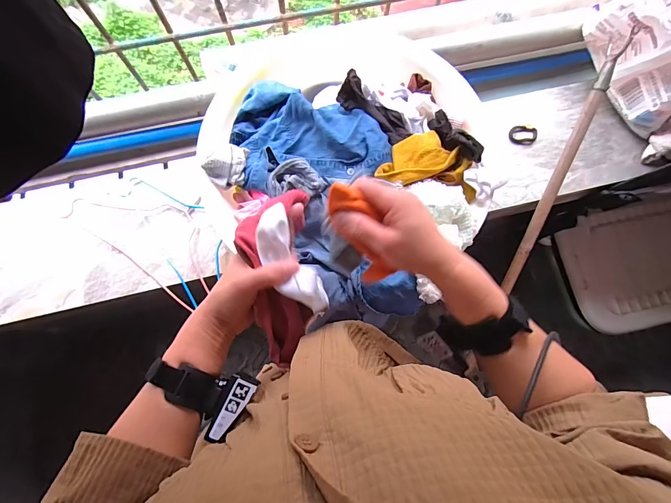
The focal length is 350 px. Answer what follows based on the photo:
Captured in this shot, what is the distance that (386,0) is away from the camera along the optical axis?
27.90 inches

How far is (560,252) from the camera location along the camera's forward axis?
1080mm

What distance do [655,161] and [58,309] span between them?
1199 millimetres

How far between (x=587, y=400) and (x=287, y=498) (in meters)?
0.28

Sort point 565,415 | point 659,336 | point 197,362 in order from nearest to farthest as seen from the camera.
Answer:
point 565,415
point 197,362
point 659,336

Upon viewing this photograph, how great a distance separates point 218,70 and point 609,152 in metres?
0.82

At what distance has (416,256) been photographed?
1.073 feet

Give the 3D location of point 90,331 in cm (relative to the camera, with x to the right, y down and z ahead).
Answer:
(-96.2, 31.7, 139.1)

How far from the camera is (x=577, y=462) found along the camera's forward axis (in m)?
0.19

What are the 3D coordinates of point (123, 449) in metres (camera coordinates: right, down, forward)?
(-0.186, 0.173, 0.309)

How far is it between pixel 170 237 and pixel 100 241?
133 mm

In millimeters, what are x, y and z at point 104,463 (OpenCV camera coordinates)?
(-197, 180, 301)

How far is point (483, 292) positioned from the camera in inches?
12.86

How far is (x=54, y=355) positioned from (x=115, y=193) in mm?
950

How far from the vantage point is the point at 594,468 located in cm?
19.1

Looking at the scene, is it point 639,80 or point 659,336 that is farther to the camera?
point 659,336

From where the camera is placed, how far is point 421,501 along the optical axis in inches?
6.99

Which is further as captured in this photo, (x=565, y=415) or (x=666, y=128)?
(x=666, y=128)

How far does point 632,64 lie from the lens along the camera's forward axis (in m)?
0.66

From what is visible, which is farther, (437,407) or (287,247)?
(287,247)

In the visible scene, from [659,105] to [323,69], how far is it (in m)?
0.64

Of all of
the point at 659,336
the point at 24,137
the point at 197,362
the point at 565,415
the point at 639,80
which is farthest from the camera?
the point at 659,336

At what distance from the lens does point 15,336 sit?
1150 millimetres
